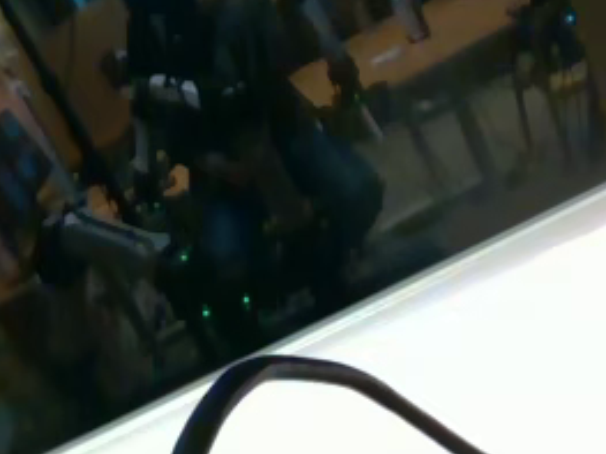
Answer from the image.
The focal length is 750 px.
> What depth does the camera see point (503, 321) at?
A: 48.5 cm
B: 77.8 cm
A
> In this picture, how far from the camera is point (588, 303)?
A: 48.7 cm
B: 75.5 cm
A
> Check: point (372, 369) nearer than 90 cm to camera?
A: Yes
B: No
A
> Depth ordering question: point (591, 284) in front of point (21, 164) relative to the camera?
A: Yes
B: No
A
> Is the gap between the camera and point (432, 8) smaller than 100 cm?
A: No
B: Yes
A
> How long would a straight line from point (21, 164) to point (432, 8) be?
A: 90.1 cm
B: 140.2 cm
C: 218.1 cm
B
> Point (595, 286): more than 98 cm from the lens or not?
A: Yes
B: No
B
